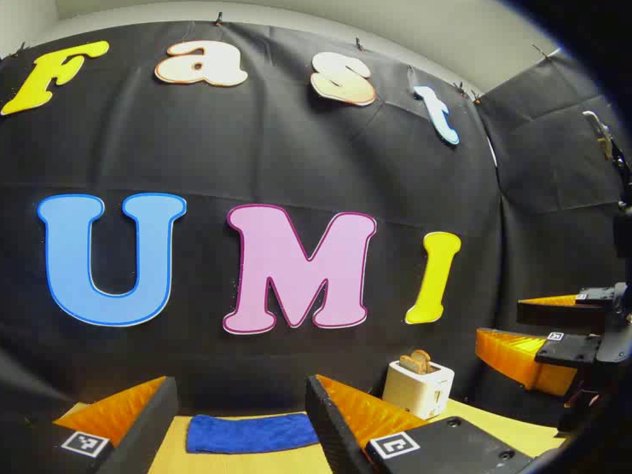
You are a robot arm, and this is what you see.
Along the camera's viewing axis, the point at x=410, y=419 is 0.08 m out.
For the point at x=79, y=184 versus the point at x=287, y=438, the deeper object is the point at x=287, y=438.
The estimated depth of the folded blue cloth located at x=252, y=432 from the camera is 0.52 m.
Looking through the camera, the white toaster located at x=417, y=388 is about 0.59 m away.
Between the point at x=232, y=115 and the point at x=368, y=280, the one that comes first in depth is the point at x=232, y=115.
